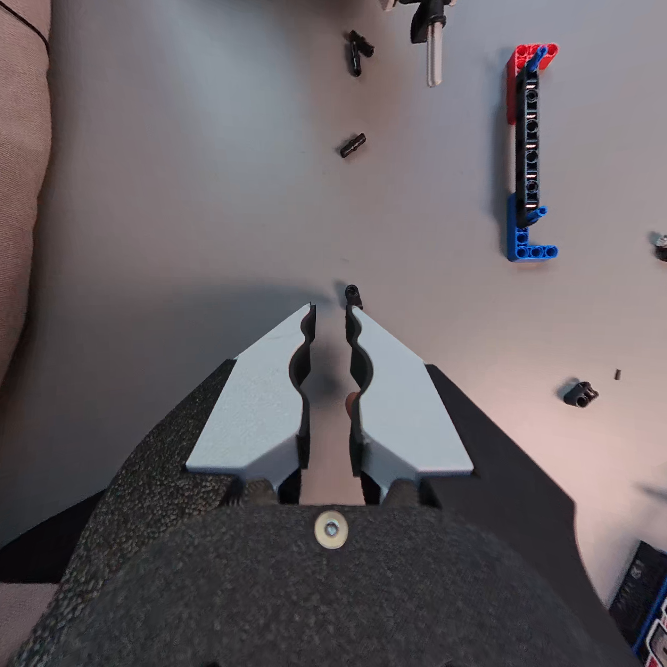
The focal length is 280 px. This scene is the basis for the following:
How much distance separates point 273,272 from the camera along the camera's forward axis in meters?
0.168

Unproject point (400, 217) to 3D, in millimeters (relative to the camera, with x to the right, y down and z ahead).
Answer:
(40, -69, 166)

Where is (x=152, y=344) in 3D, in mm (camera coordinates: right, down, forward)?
(-110, 7, 170)

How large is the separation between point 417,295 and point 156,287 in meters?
0.157

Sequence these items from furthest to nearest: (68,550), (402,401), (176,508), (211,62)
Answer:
(211,62) → (68,550) → (402,401) → (176,508)

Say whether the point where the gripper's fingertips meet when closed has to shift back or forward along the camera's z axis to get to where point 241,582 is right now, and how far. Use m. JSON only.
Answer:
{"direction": "back", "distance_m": 0.109}

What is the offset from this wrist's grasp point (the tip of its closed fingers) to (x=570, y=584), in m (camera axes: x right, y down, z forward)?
(0.039, 0.056, -0.106)

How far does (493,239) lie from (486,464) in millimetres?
144

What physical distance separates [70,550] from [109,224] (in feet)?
0.601

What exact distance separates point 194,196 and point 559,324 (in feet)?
0.752

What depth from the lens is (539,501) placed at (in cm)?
5.8

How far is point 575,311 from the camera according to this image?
0.162m

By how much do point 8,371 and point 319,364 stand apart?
190mm

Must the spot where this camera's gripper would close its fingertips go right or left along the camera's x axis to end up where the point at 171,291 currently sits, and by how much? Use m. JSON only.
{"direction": "left", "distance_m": 0.099}

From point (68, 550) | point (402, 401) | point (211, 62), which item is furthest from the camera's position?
point (211, 62)

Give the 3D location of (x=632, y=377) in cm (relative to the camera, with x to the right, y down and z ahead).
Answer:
(17.2, 2.5, 16.1)

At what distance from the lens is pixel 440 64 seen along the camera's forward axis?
0.310 feet

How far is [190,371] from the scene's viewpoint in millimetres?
169

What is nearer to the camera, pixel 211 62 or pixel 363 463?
pixel 363 463

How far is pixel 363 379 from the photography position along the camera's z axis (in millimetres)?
101

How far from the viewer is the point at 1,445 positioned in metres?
0.171

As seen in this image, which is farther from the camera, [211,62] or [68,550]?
[211,62]

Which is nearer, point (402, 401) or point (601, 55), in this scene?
point (402, 401)

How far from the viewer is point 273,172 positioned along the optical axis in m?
0.168

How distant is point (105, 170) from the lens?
0.560 feet

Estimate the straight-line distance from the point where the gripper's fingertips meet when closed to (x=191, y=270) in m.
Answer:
0.091

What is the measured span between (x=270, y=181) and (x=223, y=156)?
0.107 feet
